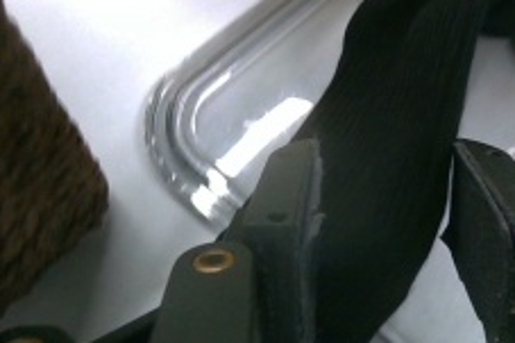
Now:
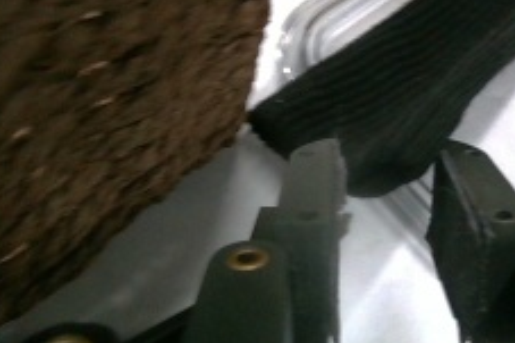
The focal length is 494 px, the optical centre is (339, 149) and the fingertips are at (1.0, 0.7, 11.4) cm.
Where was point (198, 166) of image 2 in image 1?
[64, 253]
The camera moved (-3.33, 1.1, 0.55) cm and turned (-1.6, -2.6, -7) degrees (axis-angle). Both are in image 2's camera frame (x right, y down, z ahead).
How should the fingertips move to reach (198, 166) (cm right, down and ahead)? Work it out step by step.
Match in image 1: (64, 253)
Lens distortion: small
Corrected for the turn = (64, 253) rotated by (1.6, 2.6, 7) degrees = (84, 205)
Shift in x = 84 - 198 = -114 px
Pixels from centre = 84 - 339 = -255 px
Depth = (focal length · move right - pixels from centre · move ahead) / shift = (494 · (-3.33) - (-255) · 0.55) / (-114) = (-1645.02 - (-140.25)) / (-114) = -1504.77 / (-114) = 13.2 cm
Right of the camera = (x - centre x) · depth / focal length = (198 - 339) · 13.2 / 494 = -3.8 cm
Down from the camera = (y - centre y) · depth / focal length = (166 - 149) · 13.2 / 494 = 0.5 cm
Offset = (right, down, depth) - fingertips = (-3.8, 0.5, 13.2) - (1.0, 0.7, 11.4) = (-4.8, -0.2, 1.8) cm
If I closed now, would that point be between the fingertips? no
